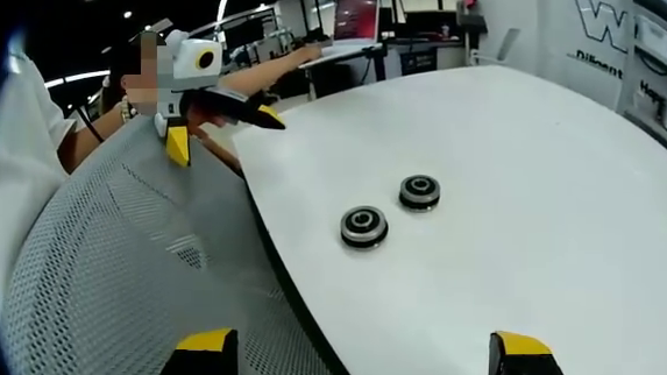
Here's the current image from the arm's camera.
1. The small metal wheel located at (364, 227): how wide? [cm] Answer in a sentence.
The breadth of the small metal wheel located at (364, 227) is about 4.2 centimetres.
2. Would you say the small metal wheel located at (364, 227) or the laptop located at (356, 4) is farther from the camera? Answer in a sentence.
Out of the small metal wheel located at (364, 227) and the laptop located at (356, 4), the one further from the camera is the laptop.
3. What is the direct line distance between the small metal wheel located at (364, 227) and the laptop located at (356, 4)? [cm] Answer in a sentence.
distance from the small metal wheel located at (364, 227) to the laptop located at (356, 4) is roughly 78.2 centimetres
